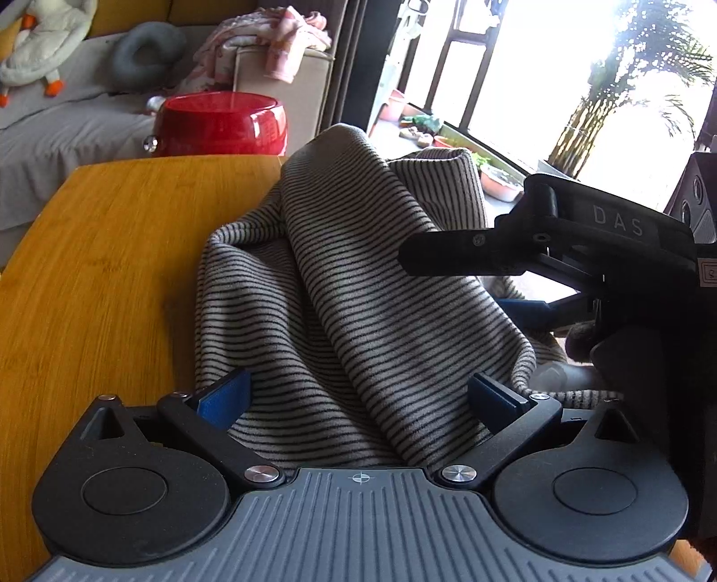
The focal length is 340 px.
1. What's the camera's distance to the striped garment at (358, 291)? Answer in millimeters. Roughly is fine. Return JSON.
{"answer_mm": 168}
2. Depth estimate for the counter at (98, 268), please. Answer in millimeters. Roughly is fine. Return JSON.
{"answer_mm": 185}
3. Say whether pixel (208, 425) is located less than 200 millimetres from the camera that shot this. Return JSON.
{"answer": true}
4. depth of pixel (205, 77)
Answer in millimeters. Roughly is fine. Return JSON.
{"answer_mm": 673}
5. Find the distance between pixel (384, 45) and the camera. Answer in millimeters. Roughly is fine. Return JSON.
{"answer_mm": 1120}
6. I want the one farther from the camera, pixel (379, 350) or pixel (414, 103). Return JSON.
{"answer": "pixel (414, 103)"}
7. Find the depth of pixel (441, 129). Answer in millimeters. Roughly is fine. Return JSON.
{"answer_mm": 2886}
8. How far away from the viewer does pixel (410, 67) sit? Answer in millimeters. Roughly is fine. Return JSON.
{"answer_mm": 3301}
